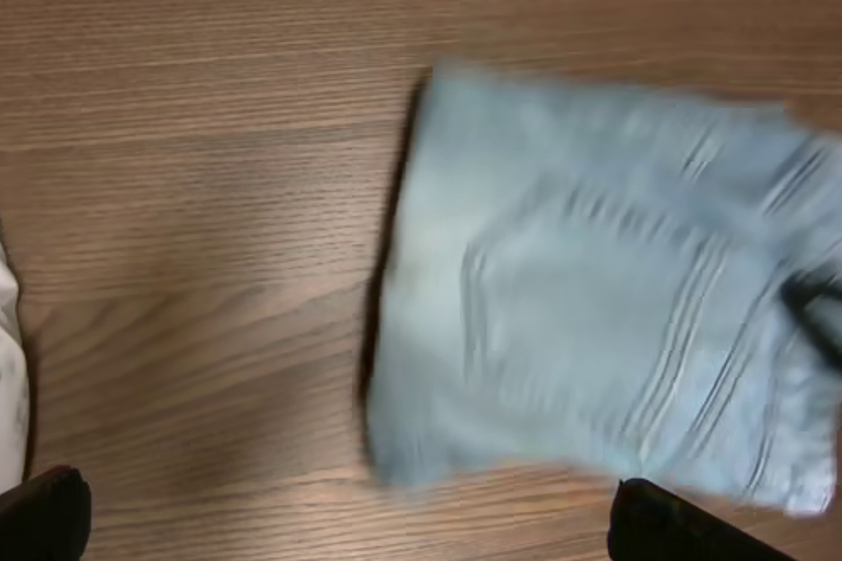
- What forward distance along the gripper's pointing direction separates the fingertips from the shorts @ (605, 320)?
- around 236 mm
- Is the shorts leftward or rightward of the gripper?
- right
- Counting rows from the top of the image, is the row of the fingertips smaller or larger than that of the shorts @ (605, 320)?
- larger
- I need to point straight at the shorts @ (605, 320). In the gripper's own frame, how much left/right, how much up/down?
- 159 mm to the right, then 89 mm down
